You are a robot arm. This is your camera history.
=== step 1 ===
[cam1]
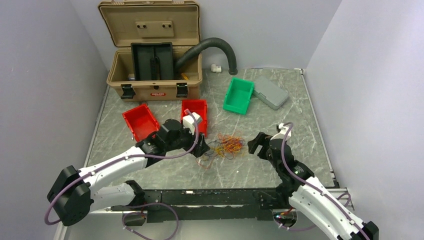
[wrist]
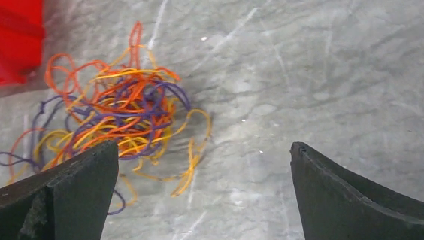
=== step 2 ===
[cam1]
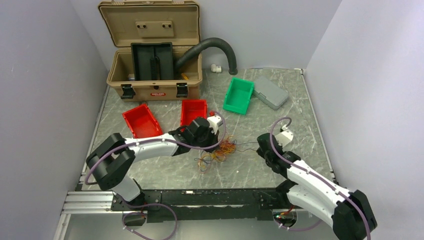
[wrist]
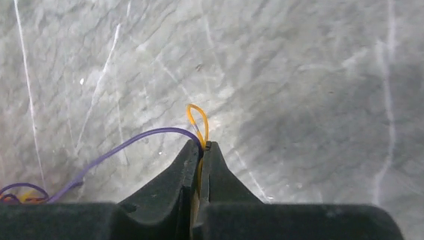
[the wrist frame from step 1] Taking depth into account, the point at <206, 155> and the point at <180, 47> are 9cm apart.
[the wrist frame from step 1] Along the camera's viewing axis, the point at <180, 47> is 27cm out.
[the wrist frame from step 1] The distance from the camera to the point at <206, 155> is 25cm.
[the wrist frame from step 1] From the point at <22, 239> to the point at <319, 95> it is 19cm.
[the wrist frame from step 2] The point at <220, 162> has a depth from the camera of 11cm.
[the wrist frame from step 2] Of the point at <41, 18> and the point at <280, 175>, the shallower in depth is the point at <280, 175>.
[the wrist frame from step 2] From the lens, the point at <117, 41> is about 20cm away.
